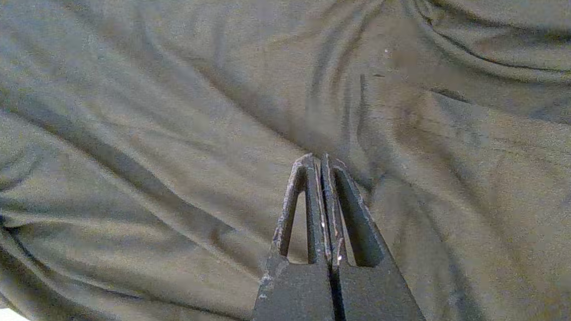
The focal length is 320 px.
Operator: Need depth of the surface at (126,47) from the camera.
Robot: around 23.1 centimeters
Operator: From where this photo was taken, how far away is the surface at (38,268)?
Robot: around 25.2 centimeters
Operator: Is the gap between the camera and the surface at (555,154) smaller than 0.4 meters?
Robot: yes
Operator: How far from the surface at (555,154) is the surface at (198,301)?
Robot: around 24.1 centimeters
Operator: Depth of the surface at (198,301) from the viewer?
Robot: around 23.3 centimeters
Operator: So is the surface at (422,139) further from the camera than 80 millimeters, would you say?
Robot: yes
